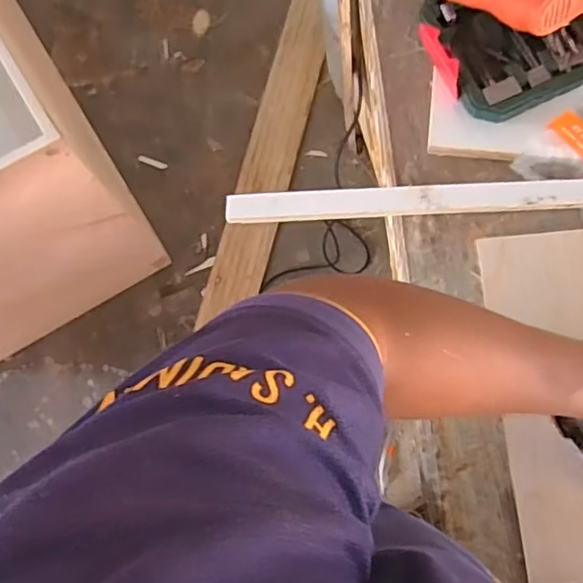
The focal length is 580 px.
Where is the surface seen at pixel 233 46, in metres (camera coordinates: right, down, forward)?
(-0.138, -0.655, 1.681)

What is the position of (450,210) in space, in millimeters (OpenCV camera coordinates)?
(175, -85, 617)

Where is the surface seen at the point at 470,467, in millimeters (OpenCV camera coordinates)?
(179, 175, 543)

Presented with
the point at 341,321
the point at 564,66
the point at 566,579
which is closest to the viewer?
the point at 341,321

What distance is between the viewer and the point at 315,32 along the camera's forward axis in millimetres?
1679

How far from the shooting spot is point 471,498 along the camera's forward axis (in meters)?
0.534

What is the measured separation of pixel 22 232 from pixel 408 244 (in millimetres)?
833

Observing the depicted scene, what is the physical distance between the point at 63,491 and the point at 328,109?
157.7 cm

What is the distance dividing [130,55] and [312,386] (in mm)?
1729

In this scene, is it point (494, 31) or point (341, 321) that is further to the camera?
point (494, 31)

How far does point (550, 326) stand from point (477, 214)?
146 millimetres

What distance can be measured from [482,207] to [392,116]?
15.0 centimetres

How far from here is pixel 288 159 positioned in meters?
1.577

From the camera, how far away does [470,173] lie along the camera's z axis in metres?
0.641

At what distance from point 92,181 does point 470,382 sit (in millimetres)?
942

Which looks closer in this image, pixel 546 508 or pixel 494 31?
pixel 546 508

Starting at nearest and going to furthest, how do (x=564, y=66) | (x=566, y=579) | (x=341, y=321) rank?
1. (x=341, y=321)
2. (x=566, y=579)
3. (x=564, y=66)

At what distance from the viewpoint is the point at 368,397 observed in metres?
0.242

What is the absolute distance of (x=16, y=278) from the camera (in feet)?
4.276

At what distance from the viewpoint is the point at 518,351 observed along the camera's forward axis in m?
0.332

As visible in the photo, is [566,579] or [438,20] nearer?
[566,579]

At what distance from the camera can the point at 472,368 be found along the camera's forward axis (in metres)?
0.312

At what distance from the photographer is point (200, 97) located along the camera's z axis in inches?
66.11
